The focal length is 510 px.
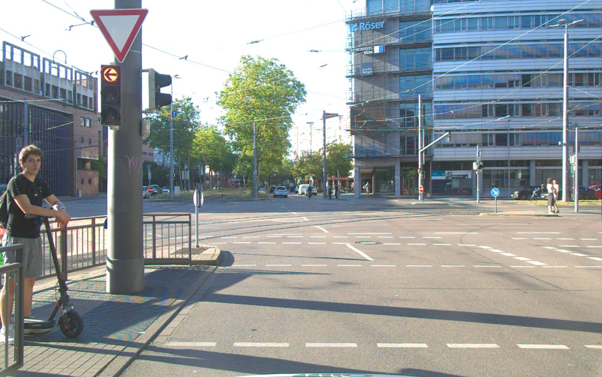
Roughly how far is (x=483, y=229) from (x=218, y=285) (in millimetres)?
12903

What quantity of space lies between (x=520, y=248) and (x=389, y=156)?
1958 inches

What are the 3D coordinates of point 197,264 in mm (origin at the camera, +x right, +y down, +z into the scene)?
(-2139, 1491, 10006)

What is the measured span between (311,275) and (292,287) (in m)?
1.02

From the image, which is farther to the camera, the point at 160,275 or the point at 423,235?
the point at 423,235

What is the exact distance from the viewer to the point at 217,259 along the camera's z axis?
10.1 meters

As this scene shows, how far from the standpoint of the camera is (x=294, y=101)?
217 ft

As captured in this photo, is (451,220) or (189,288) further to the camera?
(451,220)

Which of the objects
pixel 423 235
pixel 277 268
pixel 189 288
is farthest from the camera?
pixel 423 235

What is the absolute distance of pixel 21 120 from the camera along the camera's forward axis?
218 ft

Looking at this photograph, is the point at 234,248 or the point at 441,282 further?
the point at 234,248

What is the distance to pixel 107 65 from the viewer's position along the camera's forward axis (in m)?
7.06

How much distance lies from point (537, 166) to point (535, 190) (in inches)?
459

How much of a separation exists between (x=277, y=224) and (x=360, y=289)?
13.3 metres

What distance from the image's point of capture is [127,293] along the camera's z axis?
7.22 meters

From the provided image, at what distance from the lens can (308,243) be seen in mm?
14033

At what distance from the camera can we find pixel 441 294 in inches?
290

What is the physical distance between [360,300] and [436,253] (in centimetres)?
546

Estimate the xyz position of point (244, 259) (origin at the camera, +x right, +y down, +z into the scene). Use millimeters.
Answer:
(-1312, 1505, 10801)

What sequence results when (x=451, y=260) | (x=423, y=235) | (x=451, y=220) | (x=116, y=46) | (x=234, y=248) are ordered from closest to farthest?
(x=116, y=46), (x=451, y=260), (x=234, y=248), (x=423, y=235), (x=451, y=220)

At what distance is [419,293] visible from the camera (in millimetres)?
7448

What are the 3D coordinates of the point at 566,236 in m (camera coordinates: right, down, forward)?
(8.29, 1.55, 16.09)

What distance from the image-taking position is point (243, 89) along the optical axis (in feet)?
216
